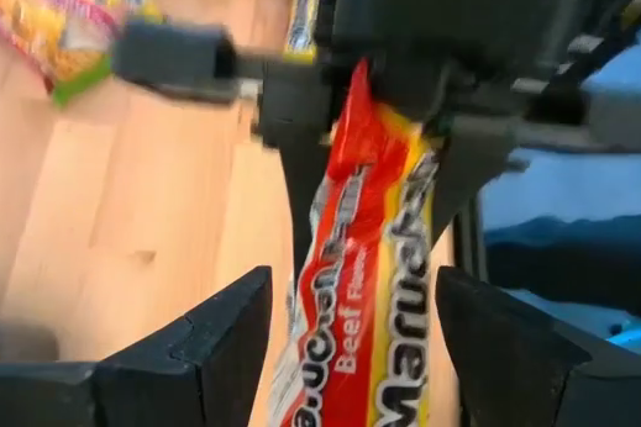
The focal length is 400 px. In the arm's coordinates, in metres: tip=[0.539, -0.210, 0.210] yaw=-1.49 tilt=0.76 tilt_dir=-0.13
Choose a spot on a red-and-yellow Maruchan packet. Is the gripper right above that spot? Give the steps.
Red-and-yellow Maruchan packet: pixel (350, 385)
Going straight down, the gripper lands at: (353, 280)
Offset right in the image ≈ -0.001 m
Offset up in the image ≈ -0.027 m
Image right, in the arm's axes = (cos(yaw), sin(yaw)) = (cos(-1.49), sin(-1.49)) = (0.081, -0.997)
Image up, in the arm's axes = (-sin(yaw), cos(yaw)) = (0.997, 0.081)
Move = offset right × image right + offset up × image up = -0.001 × (0.081, -0.997) + (-0.027) × (0.997, 0.081) = (-0.027, -0.001) m
Goal = tip + move = (0.539, -0.210) + (-0.027, -0.001) = (0.512, -0.211) m
Length of the move = √((-0.027)² + (-0.001)²) = 0.027 m
Lined up (within 0.02 m)? 0.027 ≥ 0.02, so no
